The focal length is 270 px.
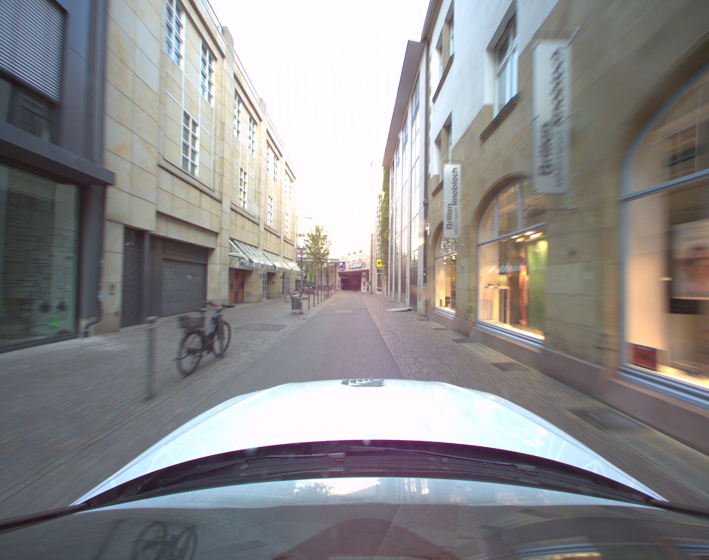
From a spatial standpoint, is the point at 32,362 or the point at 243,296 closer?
the point at 32,362

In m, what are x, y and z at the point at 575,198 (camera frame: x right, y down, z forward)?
(3.04, -1.11, 3.74)

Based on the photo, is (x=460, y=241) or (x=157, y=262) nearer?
(x=460, y=241)

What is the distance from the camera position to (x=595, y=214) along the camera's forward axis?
11.3ft

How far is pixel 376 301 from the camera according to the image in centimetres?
2067

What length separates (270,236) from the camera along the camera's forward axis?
21439 millimetres

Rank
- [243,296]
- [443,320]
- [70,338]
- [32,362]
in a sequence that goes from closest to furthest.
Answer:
1. [32,362]
2. [70,338]
3. [443,320]
4. [243,296]

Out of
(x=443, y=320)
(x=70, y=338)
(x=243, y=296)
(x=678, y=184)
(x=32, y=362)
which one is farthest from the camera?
(x=243, y=296)

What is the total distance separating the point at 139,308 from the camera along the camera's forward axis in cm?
875

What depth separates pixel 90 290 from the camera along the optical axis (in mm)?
6731

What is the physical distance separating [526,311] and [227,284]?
13.6 metres

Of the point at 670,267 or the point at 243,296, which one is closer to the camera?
the point at 670,267

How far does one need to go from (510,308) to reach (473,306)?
106 centimetres

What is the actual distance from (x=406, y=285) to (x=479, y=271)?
8.18 m

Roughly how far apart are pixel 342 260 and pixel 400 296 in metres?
27.2

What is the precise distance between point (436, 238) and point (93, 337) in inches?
443

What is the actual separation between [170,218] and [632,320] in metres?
13.1

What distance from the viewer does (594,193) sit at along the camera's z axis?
3447 mm

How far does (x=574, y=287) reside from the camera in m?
3.76

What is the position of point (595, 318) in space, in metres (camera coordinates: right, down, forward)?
(3.05, 0.51, 3.42)

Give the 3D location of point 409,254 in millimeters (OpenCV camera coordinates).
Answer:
(2822, -1351, 14916)

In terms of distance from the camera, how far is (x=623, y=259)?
3426 millimetres

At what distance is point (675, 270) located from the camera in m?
3.13
